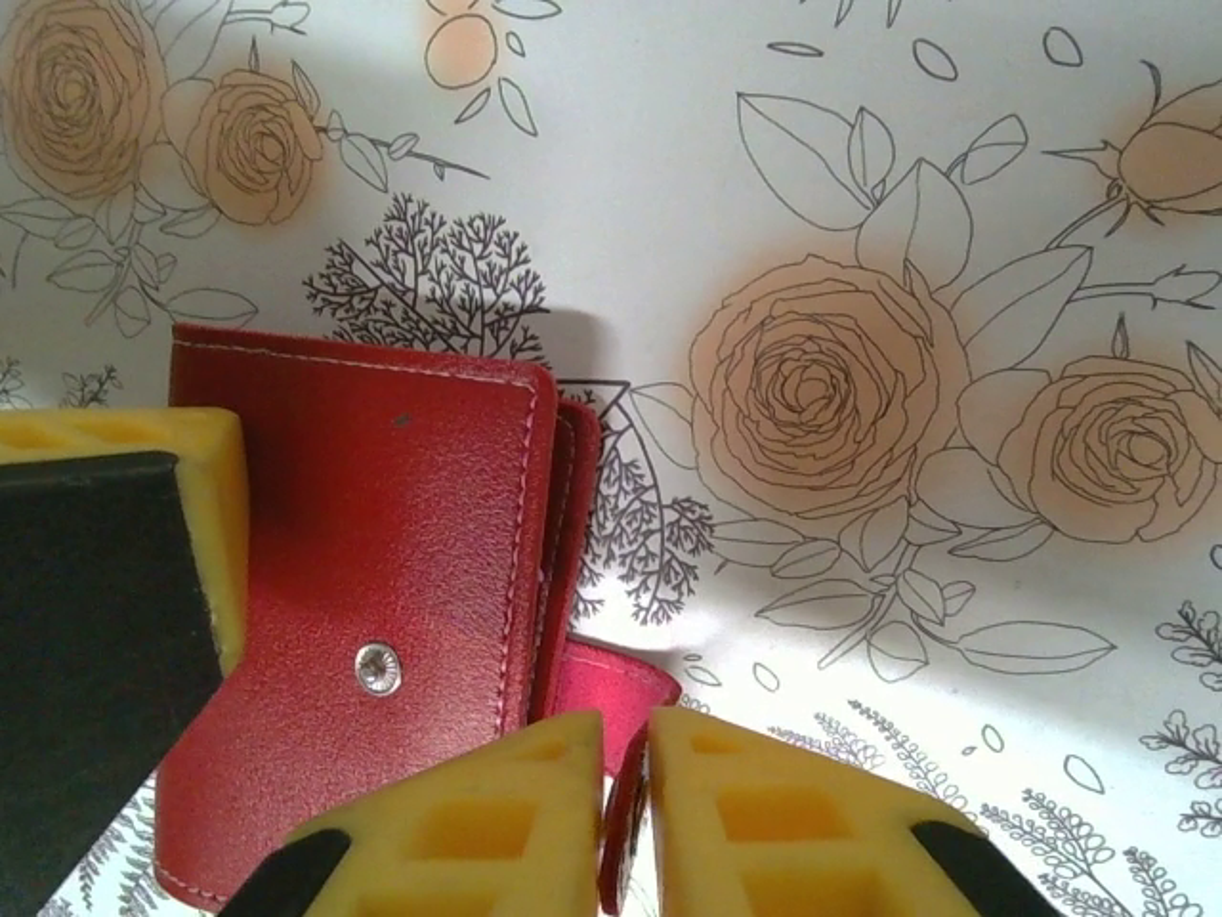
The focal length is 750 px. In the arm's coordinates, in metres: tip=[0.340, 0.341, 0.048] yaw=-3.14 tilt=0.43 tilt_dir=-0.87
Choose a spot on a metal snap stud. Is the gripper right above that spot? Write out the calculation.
Metal snap stud: pixel (379, 663)
Going straight down, the gripper lands at: (678, 651)
Error right in the image ≈ -0.046 m
Error up in the image ≈ 0.000 m
Image right, in the arm's axes = (cos(yaw), sin(yaw)) = (cos(-3.14), sin(-3.14)) = (-1.000, -0.002)
Image up, in the arm's axes = (-sin(yaw), cos(yaw)) = (0.002, -1.000)
Move = error right * image right + error up * image up = -0.046 * (-1.000, -0.002) + 0.000 * (0.002, -1.000) = (0.046, 0.000) m
New position = tip + move = (0.340, 0.341) + (0.046, 0.000) = (0.386, 0.341) m
Distance to move = sqrt(0.046^2 + 0.000^2) = 0.046 m
Lined up (within 0.02 m)? 0.046 >= 0.02, so no
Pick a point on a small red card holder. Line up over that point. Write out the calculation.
Small red card holder: pixel (363, 516)
Going straight down, the gripper lands at: (678, 651)
Error right in the image ≈ -0.047 m
Error up in the image ≈ 0.024 m
Image right, in the arm's axes = (cos(yaw), sin(yaw)) = (cos(-3.14), sin(-3.14)) = (-1.000, -0.002)
Image up, in the arm's axes = (-sin(yaw), cos(yaw)) = (0.002, -1.000)
Move = error right * image right + error up * image up = -0.047 * (-1.000, -0.002) + 0.024 * (0.002, -1.000) = (0.047, -0.024) m
New position = tip + move = (0.340, 0.341) + (0.047, -0.024) = (0.387, 0.317) m
Distance to move = sqrt(0.047^2 + (-0.024)^2) = 0.053 m
Lined up to begin with (within 0.02 m)? 0.053 >= 0.02, so no
